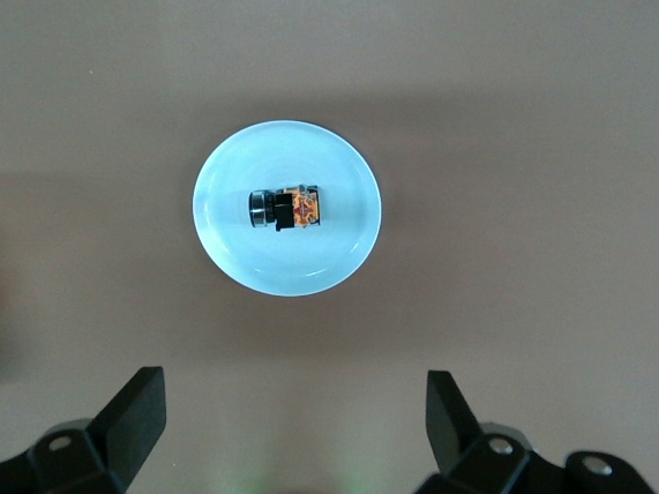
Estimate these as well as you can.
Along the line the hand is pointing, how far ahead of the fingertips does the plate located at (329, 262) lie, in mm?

~310 mm

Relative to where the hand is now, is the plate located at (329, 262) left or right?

right

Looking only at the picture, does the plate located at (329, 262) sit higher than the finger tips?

yes

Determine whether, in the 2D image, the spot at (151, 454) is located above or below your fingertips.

below

